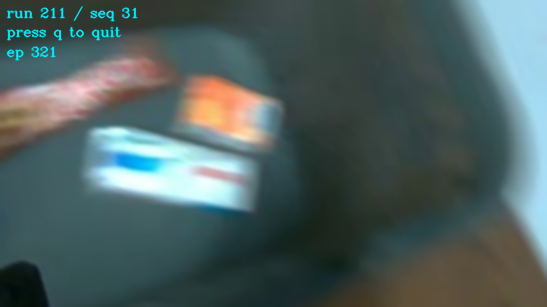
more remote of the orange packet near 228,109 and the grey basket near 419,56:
the orange packet
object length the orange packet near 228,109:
9.3 centimetres
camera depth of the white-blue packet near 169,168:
52.4 centimetres
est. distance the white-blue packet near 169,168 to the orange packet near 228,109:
8.4 centimetres
